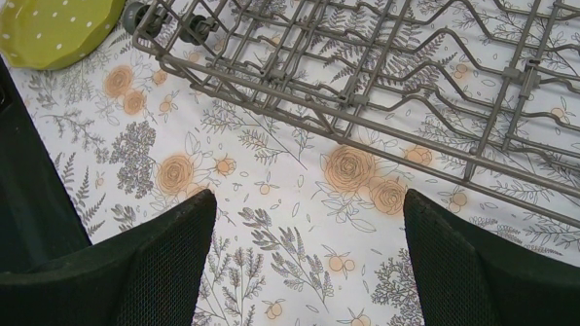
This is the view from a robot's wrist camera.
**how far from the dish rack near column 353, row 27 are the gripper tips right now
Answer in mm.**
roughly 251 mm

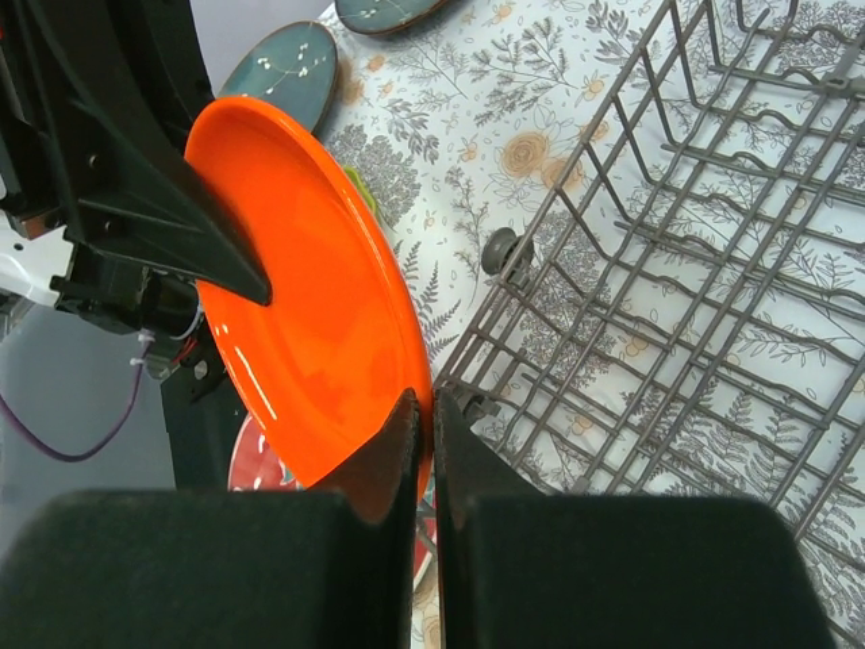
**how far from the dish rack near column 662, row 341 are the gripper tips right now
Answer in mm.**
roughly 224 mm

